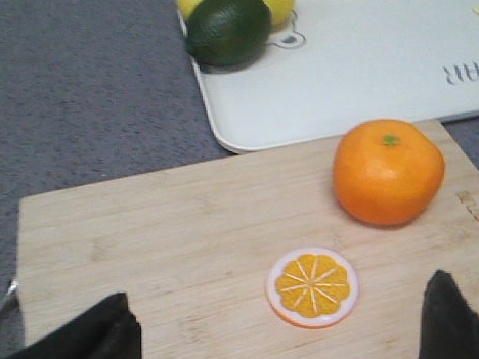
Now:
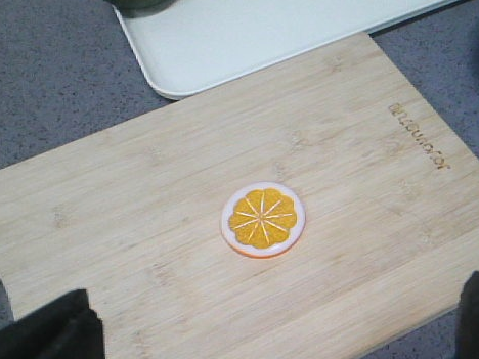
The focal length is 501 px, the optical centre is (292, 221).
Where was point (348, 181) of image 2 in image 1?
[408, 262]
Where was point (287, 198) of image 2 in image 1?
[341, 268]
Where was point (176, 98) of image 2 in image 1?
[239, 152]
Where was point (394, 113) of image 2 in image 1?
[462, 200]
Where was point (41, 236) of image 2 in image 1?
[75, 266]
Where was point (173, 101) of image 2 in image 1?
[235, 154]
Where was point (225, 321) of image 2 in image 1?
out of view
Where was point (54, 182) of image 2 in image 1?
[101, 213]
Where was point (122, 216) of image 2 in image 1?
[163, 258]
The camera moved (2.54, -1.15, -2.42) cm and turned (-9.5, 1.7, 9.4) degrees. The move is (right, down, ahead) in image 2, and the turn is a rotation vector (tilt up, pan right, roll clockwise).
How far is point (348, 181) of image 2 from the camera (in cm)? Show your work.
Match in image 1: (408, 262)
Lens distortion: small
Without the rotation = (408, 262) rotated by (9.5, -1.7, -9.4) degrees = (391, 161)
Disparity in x = 391 - 348 = 43 px
Pixels from centre = 391 - 292 = 99 px
Depth = (focal length * move right - pixels from centre * move ahead) / disparity = (501 * 2.54 - 99 * (-2.42)) / 43 = (1272.54 - (-239.58)) / 43 = 1512.12 / 43 = 35.2 cm
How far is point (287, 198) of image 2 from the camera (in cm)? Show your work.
Match in image 1: (341, 268)
Lens distortion: small
Without the rotation = (341, 268) rotated by (9.5, -1.7, -9.4) degrees = (326, 178)
Disparity in x = 326 - 287 = 39 px
Pixels from centre = 326 - 292 = 34 px
Depth = (focal length * move right - pixels from centre * move ahead) / disparity = (501 * 2.54 - 34 * (-2.42)) / 39 = (1272.54 - (-82.28)) / 39 = 1354.82 / 39 = 34.7 cm
